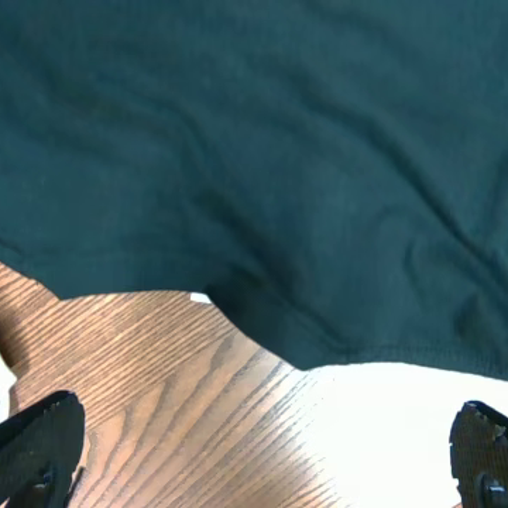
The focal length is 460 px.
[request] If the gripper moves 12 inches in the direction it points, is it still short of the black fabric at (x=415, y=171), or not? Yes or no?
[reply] no
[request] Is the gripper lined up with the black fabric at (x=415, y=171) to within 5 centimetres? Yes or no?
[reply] no
